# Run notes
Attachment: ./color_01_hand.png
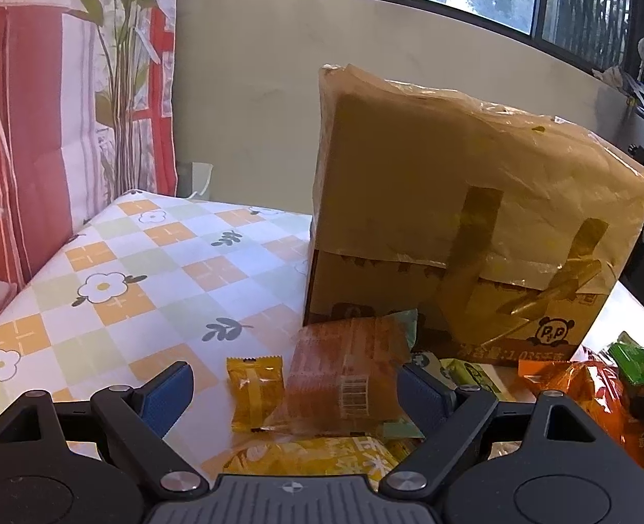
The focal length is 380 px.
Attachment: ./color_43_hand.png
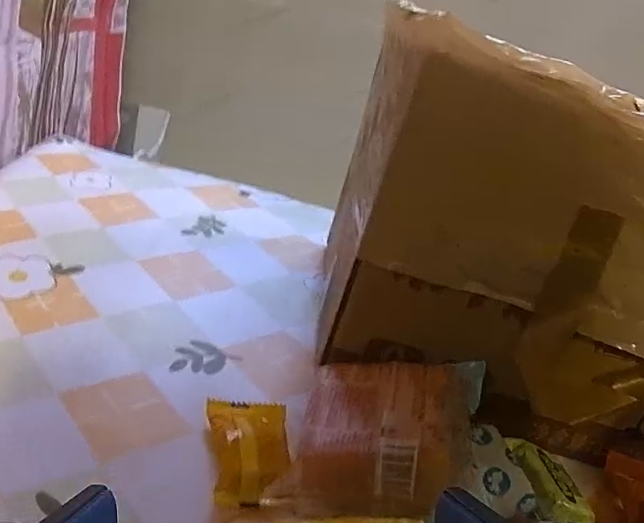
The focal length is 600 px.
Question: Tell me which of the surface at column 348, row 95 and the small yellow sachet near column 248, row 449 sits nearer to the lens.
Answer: The small yellow sachet near column 248, row 449 is closest.

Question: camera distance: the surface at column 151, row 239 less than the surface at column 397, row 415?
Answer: No.

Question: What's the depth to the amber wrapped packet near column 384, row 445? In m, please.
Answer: Looks like 0.264 m.

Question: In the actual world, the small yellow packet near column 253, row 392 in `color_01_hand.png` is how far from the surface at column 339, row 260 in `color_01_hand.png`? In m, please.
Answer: I'd say 0.116 m.

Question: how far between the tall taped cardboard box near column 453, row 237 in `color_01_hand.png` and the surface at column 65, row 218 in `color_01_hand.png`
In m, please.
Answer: Somewhere around 0.498 m.

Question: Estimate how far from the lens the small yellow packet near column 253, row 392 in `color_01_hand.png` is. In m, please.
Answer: I'd say 0.266 m.

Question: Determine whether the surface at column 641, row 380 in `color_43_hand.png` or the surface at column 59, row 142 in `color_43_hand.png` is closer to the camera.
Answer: The closer one is the surface at column 641, row 380 in `color_43_hand.png`.

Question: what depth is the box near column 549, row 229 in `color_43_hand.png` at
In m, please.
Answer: It's roughly 0.295 m from the lens.

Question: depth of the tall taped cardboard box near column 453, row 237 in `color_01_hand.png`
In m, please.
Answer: That's 0.273 m.

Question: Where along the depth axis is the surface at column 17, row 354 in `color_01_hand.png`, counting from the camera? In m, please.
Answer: Somewhere near 0.251 m.

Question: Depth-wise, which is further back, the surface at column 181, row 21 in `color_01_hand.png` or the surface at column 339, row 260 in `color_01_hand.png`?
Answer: The surface at column 181, row 21 in `color_01_hand.png` is further.

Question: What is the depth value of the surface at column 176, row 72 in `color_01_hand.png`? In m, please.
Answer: The depth is 1.264 m.

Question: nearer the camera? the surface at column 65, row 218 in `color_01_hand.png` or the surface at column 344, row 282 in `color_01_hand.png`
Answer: It's the surface at column 344, row 282 in `color_01_hand.png`.

